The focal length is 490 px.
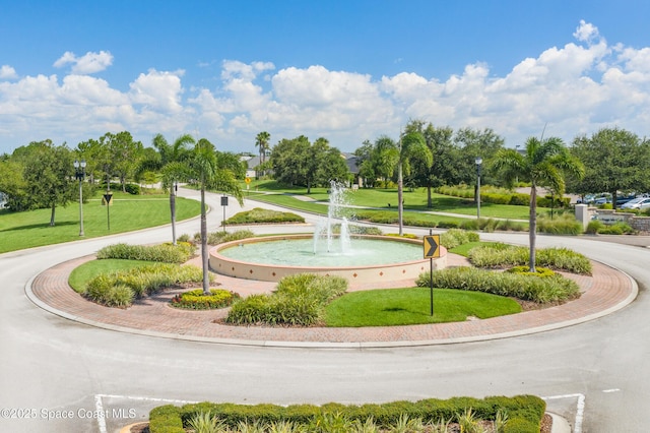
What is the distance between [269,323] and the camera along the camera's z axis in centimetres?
1496

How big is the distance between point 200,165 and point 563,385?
12.6 metres

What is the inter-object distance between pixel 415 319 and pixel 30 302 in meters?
14.3

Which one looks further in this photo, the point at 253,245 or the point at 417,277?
the point at 253,245

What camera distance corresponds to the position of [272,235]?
32406 millimetres

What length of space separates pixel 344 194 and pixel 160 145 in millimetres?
46966

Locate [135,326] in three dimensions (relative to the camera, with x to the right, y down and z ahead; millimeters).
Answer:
(-5852, 3405, 15000)

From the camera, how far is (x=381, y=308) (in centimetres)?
1602

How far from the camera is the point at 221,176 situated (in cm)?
1769

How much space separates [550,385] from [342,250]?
17.0 m

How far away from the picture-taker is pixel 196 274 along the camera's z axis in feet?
68.5

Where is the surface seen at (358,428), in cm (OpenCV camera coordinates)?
(57, 364, 834)

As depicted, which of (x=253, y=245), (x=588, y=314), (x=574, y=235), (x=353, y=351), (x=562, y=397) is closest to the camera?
(x=562, y=397)

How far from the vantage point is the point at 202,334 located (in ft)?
46.3

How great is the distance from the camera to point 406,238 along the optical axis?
2925 cm

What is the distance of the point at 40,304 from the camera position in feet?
58.4

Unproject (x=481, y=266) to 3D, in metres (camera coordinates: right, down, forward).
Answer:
(7.75, 2.48, 23.98)

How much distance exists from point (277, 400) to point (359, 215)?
36.4 meters

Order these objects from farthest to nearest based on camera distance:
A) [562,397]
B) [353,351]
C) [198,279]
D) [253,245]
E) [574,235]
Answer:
[574,235] → [253,245] → [198,279] → [353,351] → [562,397]

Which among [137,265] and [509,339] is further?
[137,265]

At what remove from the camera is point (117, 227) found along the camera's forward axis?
138ft

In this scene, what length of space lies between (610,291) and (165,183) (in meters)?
17.7

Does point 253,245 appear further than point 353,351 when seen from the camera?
Yes
